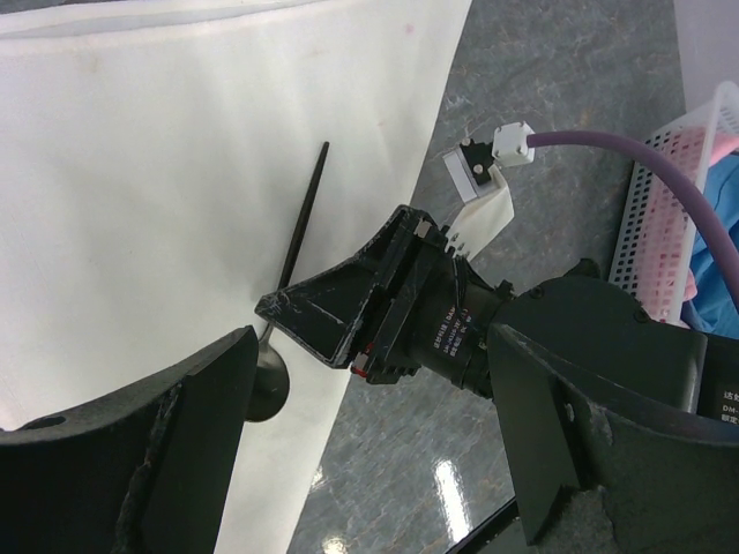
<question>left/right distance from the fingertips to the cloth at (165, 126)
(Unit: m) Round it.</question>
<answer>left 0.13 m</answer>
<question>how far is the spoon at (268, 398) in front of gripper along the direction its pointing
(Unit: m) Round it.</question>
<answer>0.05 m</answer>
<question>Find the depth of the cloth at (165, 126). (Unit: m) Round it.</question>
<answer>0.28 m</answer>
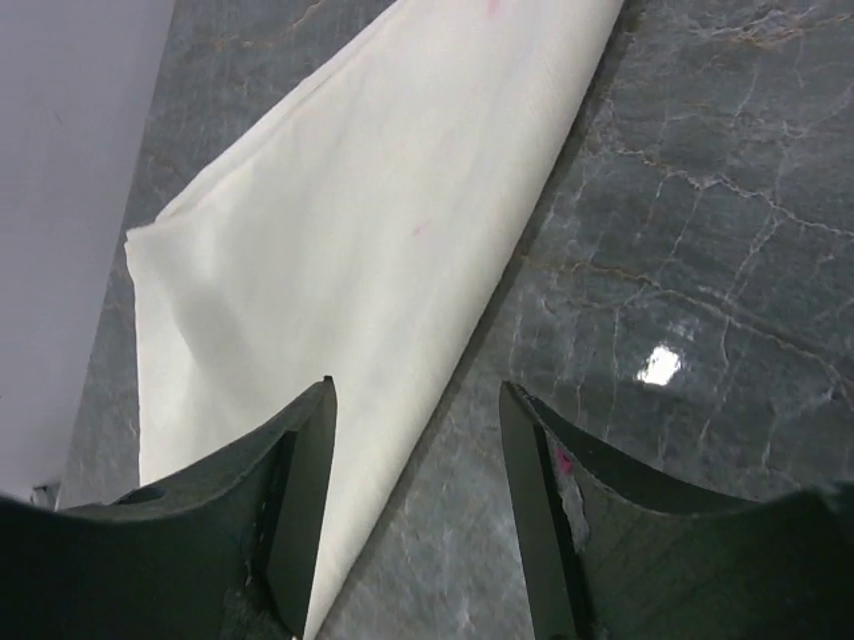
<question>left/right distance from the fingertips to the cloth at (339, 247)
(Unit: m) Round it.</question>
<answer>left 0.04 m</answer>
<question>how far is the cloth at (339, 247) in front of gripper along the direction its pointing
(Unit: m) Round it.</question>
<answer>0.11 m</answer>
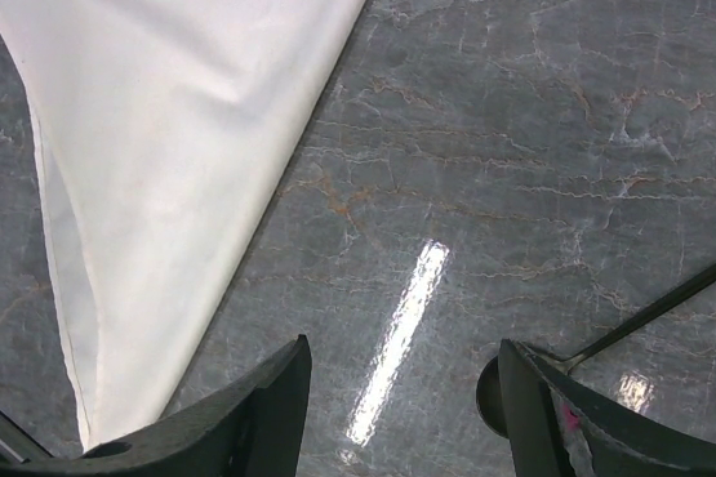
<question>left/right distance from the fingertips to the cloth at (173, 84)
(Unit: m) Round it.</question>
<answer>left 0.18 m</answer>
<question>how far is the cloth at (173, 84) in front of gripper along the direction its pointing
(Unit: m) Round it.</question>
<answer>0.29 m</answer>
